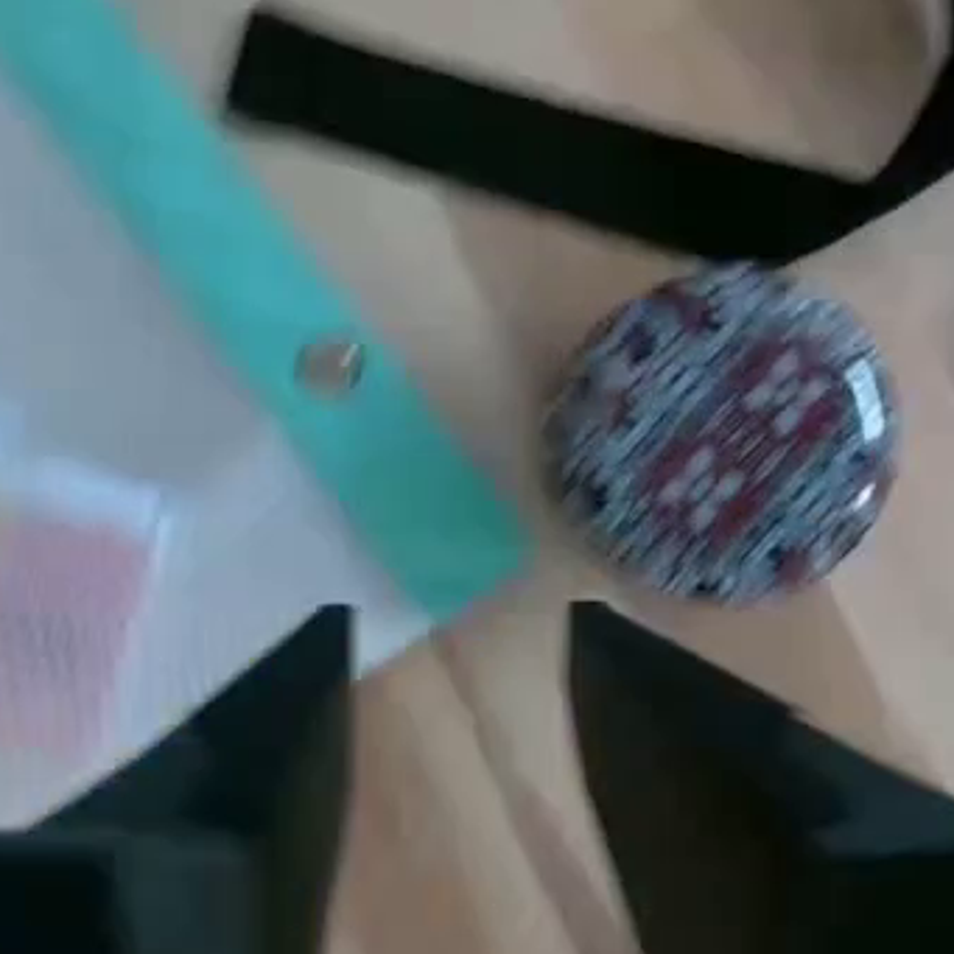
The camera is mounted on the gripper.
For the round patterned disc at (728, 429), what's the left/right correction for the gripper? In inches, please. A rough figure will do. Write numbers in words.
Right: two inches

